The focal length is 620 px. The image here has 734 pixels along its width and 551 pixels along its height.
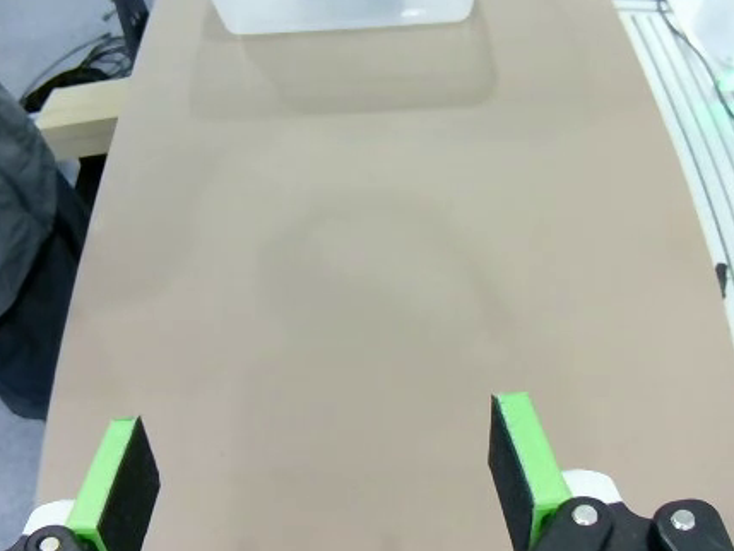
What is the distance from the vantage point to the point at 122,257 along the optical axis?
557 mm

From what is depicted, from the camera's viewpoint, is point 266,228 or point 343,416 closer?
point 343,416

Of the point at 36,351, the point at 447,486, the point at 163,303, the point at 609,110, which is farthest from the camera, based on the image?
the point at 36,351

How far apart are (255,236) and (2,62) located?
229.1 cm

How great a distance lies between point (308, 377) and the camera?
19.45 inches

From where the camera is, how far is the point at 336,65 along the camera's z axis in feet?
2.159

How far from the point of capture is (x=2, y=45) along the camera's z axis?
2220mm

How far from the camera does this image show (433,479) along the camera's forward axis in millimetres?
450

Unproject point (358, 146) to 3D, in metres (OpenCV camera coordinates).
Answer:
(-0.007, -0.127, 0.602)

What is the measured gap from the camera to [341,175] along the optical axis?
587 millimetres

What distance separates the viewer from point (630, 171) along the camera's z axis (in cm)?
57.1

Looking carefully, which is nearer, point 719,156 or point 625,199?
point 625,199

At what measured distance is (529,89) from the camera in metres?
0.627

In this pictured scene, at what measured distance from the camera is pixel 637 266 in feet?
1.717

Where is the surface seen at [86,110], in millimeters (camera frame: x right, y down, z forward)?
(-785, -463, 1581)

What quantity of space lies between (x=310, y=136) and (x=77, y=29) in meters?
2.120

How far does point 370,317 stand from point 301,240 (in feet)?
0.321

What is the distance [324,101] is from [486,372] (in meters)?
0.329

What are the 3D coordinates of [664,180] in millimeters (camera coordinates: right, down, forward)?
(297, -90, 564)

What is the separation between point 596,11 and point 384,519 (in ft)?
2.044

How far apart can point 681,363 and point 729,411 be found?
2.39 inches

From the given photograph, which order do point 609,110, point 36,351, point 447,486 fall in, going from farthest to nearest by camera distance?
1. point 36,351
2. point 609,110
3. point 447,486
